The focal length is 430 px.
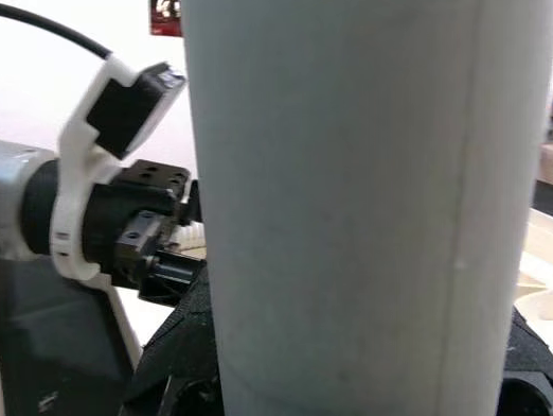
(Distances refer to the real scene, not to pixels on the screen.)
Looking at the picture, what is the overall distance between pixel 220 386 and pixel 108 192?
0.165 metres

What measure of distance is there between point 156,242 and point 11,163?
0.263ft

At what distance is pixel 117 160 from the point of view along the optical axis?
21.8 cm

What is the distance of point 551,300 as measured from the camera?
0.355 m

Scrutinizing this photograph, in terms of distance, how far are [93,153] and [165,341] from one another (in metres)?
0.156

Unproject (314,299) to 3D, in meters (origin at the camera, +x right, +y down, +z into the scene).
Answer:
(0.005, 0.011, 0.052)

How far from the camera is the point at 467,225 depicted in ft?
0.157

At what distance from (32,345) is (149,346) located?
278 millimetres

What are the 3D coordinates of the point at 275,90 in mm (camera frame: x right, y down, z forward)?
(0, -12, 45)

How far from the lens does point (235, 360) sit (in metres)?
0.057

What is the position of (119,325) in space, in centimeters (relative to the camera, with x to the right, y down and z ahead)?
(-11.5, 8.6, 32.0)

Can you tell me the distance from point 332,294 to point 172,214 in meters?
0.179

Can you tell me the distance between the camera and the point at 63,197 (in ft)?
0.670

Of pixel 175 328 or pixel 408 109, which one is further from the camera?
pixel 175 328

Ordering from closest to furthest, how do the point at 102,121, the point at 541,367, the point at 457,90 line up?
the point at 457,90 → the point at 541,367 → the point at 102,121

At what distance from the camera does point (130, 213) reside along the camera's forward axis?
8.16 inches

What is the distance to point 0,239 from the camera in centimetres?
21.9

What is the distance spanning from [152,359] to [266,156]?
4.0 centimetres

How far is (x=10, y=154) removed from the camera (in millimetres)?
218

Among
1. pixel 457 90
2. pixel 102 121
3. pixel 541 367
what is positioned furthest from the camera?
pixel 102 121

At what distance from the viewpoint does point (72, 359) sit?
0.946 feet

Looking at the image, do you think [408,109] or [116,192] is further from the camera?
[116,192]

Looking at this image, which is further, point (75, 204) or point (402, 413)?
point (75, 204)
